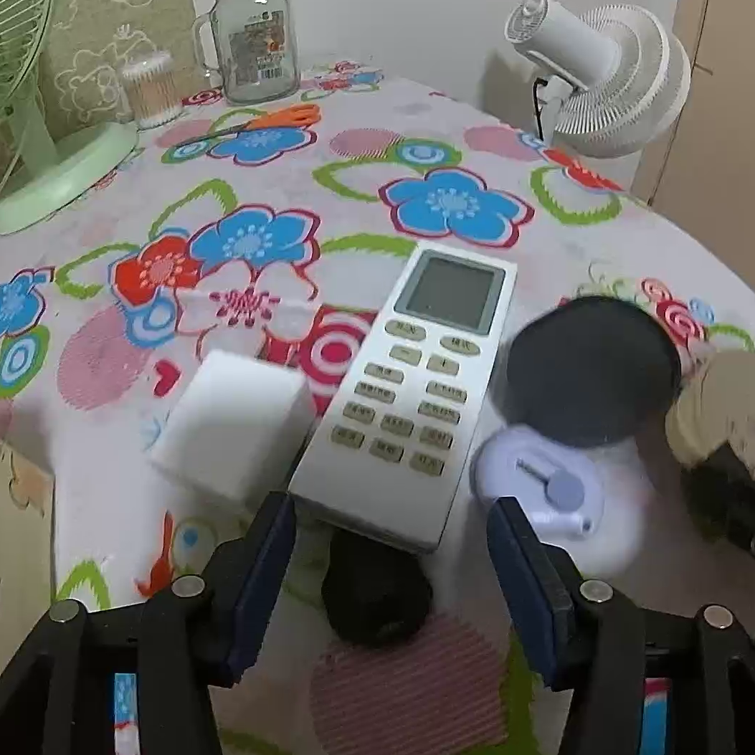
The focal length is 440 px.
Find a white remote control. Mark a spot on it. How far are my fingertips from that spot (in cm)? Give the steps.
Where the fingertips would meet: pixel (386, 503), depth ≈ 13.1 cm
White remote control: pixel (384, 458), depth ≈ 12.1 cm
Forward = object depth - fingertip depth = 12.1 - 13.1 = -1.0 cm
Right of the fingertips ≈ 0.0 cm
Down from the fingertips ≈ -1.5 cm
Total distance = √(forward² + right² + down²) = √((-1.0)² + 0.0² + (-1.5)²) = 1.8 cm
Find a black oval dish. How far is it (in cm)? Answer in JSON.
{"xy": [596, 364], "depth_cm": 14.4}
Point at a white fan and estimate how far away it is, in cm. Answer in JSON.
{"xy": [616, 67], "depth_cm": 44.4}
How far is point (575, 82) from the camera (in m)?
0.486
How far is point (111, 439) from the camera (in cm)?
15.1
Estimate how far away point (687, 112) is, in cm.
73.2
